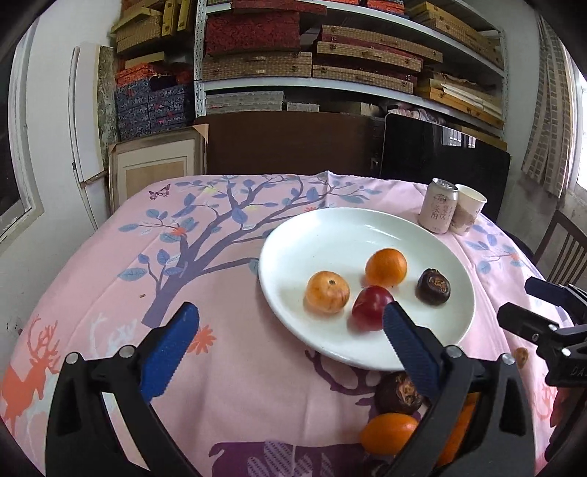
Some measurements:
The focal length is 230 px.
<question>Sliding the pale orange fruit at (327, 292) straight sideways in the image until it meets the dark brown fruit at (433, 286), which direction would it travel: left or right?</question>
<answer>Right.</answer>
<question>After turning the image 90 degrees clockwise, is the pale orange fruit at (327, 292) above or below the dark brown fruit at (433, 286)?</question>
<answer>Above.</answer>
